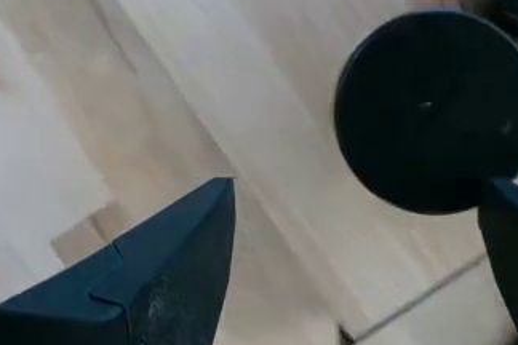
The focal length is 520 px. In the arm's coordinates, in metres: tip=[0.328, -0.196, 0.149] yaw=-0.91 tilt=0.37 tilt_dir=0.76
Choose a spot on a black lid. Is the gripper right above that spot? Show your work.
Black lid: at (438, 95)
Where the gripper would land: (361, 197)
Offset right in the picture ≈ 0.017 m
Offset up in the picture ≈ 0.021 m
Picture right, in the arm's axes = (cos(yaw), sin(yaw)) = (cos(-0.91), sin(-0.91)) = (0.614, -0.790)
Picture up, in the arm's axes = (-sin(yaw), cos(yaw)) = (0.790, 0.614)
Move = offset right * picture right + offset up * picture up = 0.017 * (0.614, -0.790) + 0.021 * (0.790, 0.614) = (0.027, -0.001) m
New position = tip + move = (0.328, -0.196) + (0.027, -0.001) = (0.355, -0.197) m
Distance to move = sqrt(0.027^2 + (-0.001)^2) = 0.027 m
Lined up (within 0.02 m)? 0.027 >= 0.02, so no
